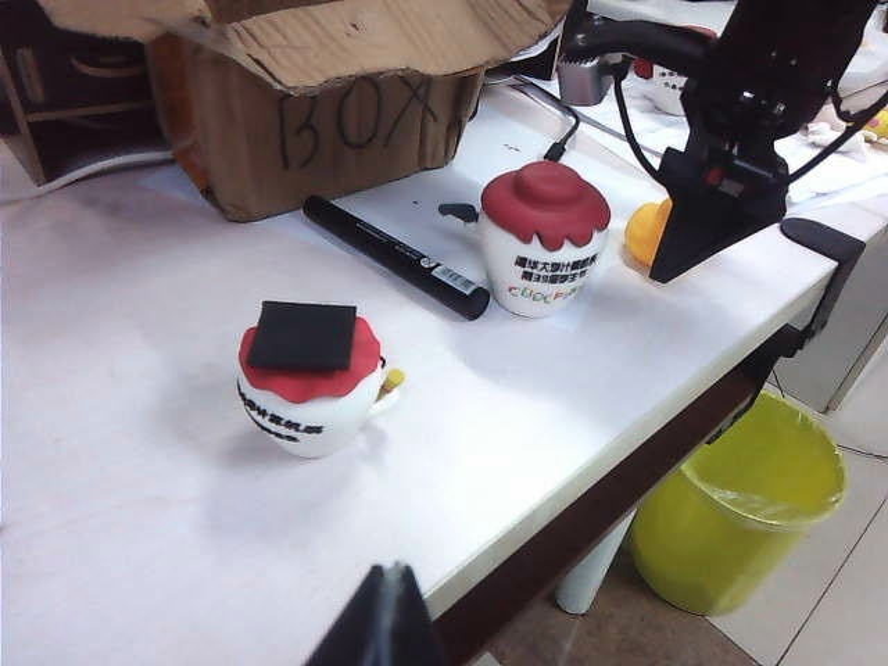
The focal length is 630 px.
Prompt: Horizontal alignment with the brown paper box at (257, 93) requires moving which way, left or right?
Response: left

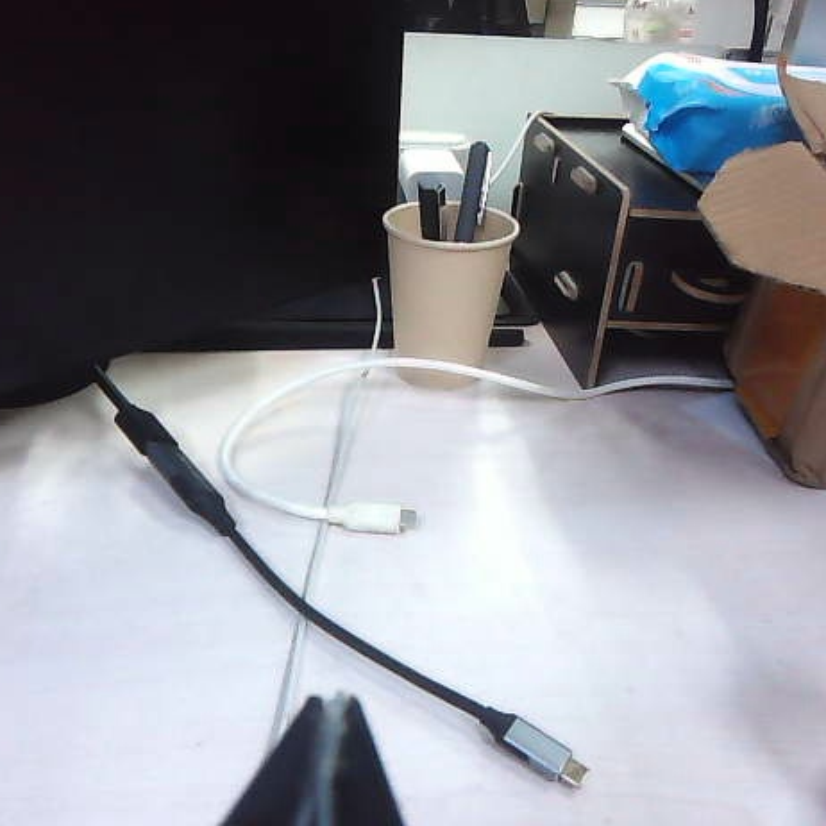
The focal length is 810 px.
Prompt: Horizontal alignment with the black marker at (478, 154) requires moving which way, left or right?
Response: right

